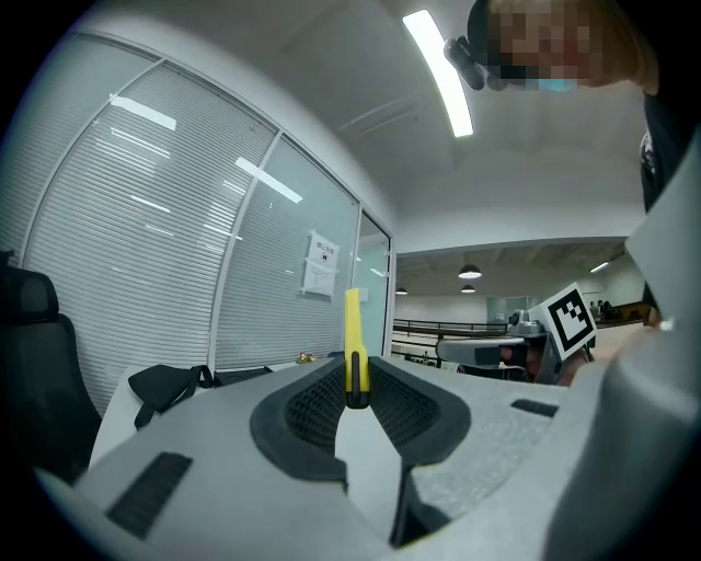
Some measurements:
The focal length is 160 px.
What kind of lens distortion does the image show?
Strong fisheye distortion, with dark corners
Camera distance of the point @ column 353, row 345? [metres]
0.12 m
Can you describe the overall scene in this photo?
A gripper with dark, textured fingers holds an upright yellow and black object in an indoor, office-like space. Glass partitions with blinds line the left side, and a person with a pixelated face leans in at the upper right. An open area with a railing and hanging lamps is visible in the background.
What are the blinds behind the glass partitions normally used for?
They are used to block light and give privacy.
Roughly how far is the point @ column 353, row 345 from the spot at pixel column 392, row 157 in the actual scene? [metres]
2.86 m
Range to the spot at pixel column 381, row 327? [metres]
2.17 m
